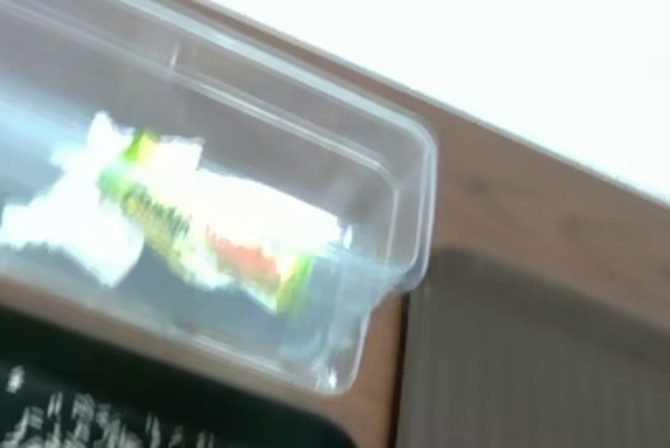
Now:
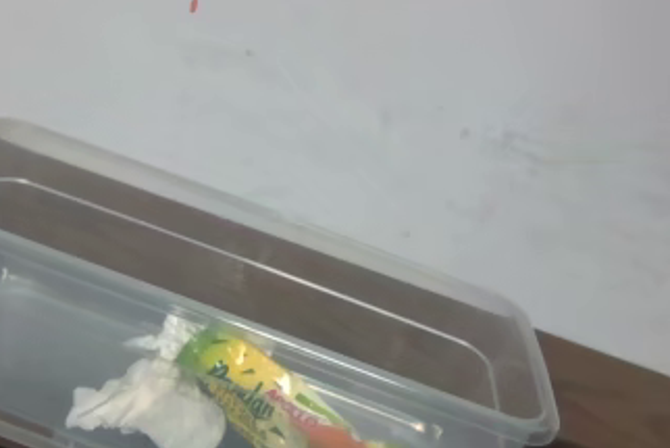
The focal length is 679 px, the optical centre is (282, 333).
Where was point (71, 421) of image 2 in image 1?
[2, 238]
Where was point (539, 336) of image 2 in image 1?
[478, 131]
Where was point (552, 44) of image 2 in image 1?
out of view
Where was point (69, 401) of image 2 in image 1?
out of view
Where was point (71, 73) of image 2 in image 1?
out of view
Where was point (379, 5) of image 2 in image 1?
out of view
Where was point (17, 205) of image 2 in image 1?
out of view
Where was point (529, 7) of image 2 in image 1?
out of view
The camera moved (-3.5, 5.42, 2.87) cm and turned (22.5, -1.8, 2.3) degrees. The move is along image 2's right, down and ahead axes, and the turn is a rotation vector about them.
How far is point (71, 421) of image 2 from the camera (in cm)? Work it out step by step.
Same point in image 1: (2, 238)
Lens distortion: small
Corrected for the turn = (2, 238) rotated by (-22.5, 1.8, -2.3) degrees = (22, 520)
Disparity in y = 520 - 421 = 99 px
Pixels from centre = 520 - 333 = 187 px
Depth = (focal length * move down - pixels from centre * move ahead) / disparity = (679 * 5.42 - 187 * 2.87) / 99 = (3680.18 - 536.69) / 99 = 3143.49 / 99 = 31.8 cm
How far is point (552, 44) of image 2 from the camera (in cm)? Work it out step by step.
Same point in image 1: out of view, so can't triangulate
Depth ≈ 51.4 cm
